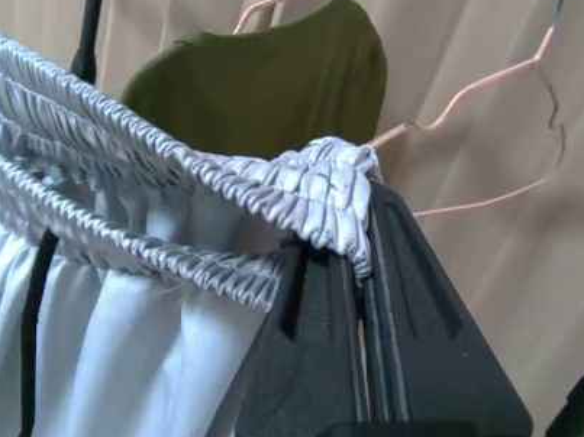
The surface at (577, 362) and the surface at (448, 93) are 40.1 centimetres apart.
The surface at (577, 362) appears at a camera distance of 61.0 centimetres.
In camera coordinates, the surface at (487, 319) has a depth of 65.1 centimetres.
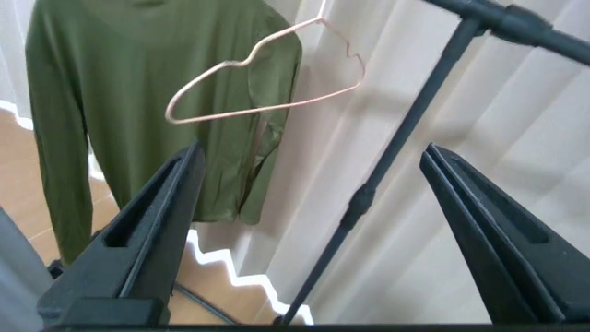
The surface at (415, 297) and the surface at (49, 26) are 107.8 centimetres apart.
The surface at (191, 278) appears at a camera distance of 105.6 centimetres.
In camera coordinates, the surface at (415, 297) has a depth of 92.7 centimetres.
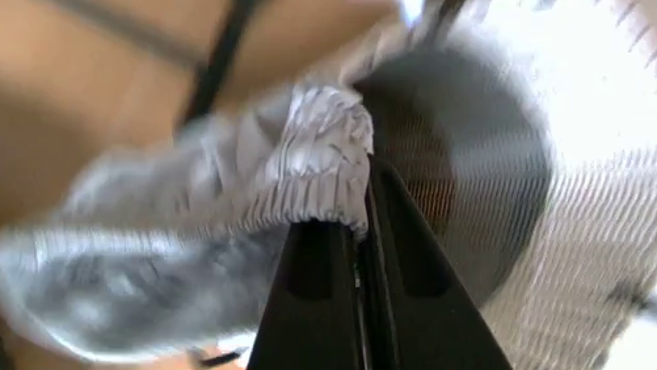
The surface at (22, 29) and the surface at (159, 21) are 16.9 centimetres apart.
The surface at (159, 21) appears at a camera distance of 59.7 centimetres.
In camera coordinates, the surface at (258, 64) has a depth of 68.4 centimetres.
